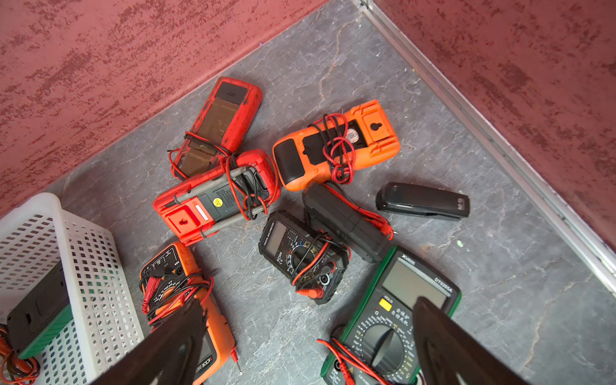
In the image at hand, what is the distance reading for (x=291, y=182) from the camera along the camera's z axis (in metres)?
0.29

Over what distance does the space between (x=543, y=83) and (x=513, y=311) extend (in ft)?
0.84

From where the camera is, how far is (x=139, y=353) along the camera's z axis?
0.07m

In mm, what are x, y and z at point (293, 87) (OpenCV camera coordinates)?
(-20, -171, 392)

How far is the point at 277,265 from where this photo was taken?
289 mm

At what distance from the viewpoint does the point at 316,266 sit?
0.26 m

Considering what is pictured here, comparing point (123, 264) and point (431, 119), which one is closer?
point (431, 119)

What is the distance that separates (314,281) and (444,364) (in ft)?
0.64

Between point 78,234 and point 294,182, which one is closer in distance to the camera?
point 294,182

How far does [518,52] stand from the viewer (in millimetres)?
266

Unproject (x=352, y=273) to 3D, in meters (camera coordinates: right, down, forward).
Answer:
(0.065, 0.108, 0.295)

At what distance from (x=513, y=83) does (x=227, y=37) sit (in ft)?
1.55

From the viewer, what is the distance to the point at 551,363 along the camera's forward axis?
232 mm

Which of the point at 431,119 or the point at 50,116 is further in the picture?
the point at 50,116

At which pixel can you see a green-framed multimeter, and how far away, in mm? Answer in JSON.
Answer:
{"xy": [400, 316], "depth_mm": 244}

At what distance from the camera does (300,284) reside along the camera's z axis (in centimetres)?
27.0

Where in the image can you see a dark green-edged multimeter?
(39, 320)

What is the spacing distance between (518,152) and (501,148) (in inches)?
0.89

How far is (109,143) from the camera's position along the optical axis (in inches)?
18.57
